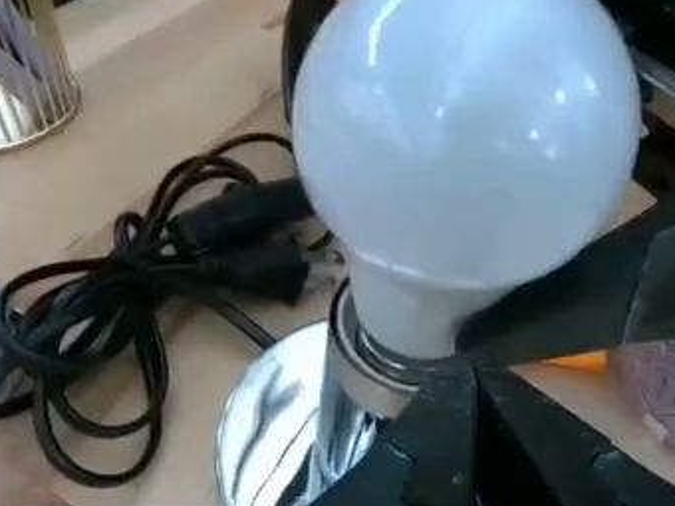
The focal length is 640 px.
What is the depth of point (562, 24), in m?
0.085
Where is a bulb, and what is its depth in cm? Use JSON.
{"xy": [469, 84], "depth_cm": 8.2}
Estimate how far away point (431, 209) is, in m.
0.087
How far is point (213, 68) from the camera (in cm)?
32.8
